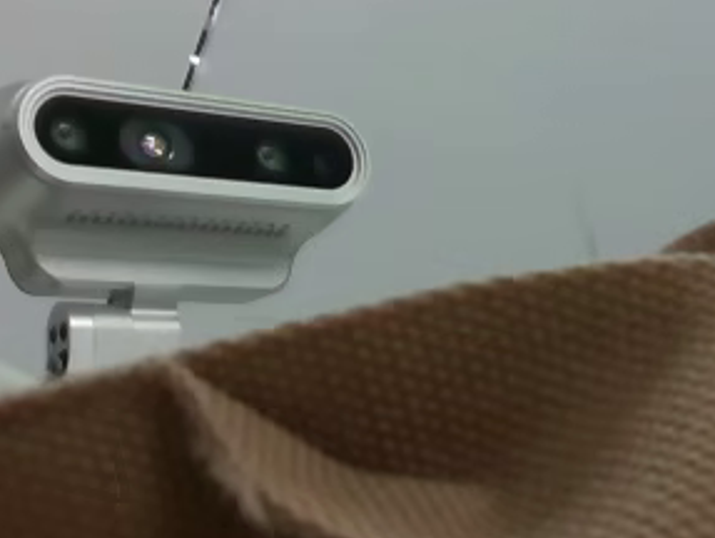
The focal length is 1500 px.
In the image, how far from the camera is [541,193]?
2.728 ft

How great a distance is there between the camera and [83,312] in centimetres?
34.5

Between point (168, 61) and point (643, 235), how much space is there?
0.908 feet

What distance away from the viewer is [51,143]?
319 mm

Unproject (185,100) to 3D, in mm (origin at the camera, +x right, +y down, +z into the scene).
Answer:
(-37, -37, 336)

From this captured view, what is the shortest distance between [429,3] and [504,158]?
0.093 m

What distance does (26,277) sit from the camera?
1.130ft

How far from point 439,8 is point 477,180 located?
95 mm

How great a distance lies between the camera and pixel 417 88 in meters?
0.818

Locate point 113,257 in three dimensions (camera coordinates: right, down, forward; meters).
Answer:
(-0.053, -0.002, 0.342)

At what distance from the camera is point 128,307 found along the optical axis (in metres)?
0.352

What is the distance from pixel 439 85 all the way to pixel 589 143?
3.59 inches

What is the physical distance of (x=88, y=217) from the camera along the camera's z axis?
33.2 cm

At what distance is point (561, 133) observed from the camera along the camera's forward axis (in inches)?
32.83

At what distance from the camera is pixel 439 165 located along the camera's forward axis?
0.820 metres

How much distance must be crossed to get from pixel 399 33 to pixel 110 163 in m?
0.509

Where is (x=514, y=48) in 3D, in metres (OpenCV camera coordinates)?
(0.086, -0.122, 0.829)

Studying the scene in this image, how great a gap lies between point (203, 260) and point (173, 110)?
0.038 m
